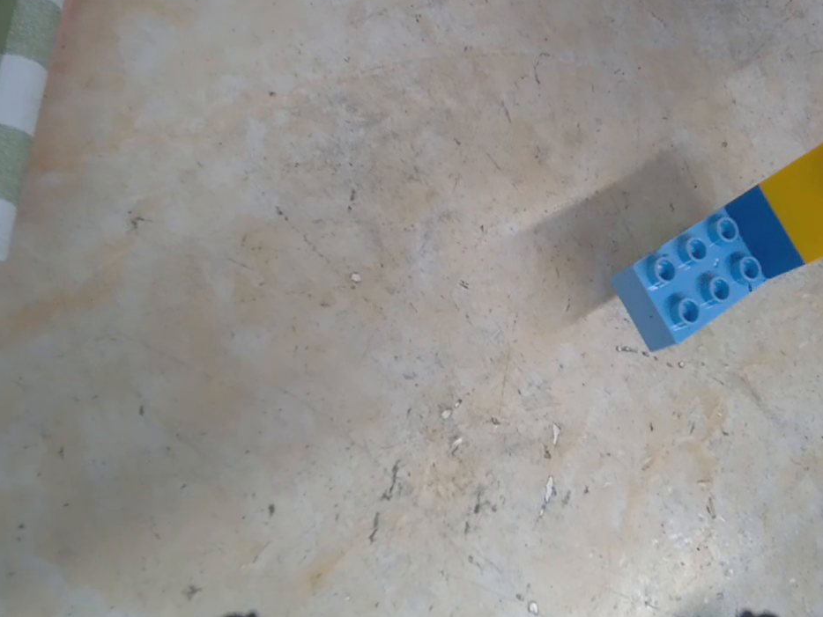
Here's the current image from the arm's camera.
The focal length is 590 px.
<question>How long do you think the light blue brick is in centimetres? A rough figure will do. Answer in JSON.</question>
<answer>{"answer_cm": 5}</answer>
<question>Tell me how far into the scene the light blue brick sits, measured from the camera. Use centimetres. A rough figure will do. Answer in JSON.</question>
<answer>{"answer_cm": 21}</answer>
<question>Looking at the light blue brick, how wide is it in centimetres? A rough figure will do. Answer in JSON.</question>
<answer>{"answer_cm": 3}</answer>
